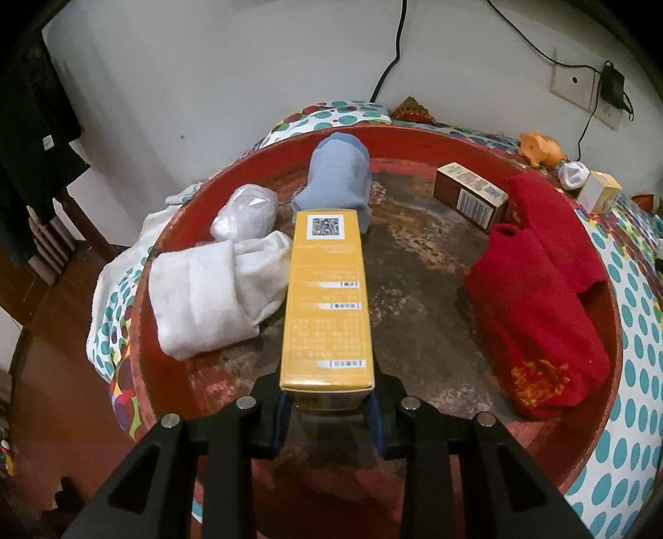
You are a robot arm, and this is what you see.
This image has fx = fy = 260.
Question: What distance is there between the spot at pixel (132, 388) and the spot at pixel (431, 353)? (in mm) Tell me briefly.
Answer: My estimate is 198 millimetres.

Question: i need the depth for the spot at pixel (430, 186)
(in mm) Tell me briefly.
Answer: Close to 213 millimetres.

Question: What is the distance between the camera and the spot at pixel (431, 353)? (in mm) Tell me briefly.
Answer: 127 millimetres from the camera.

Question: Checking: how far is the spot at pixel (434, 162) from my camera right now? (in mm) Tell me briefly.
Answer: Its depth is about 229 millimetres.

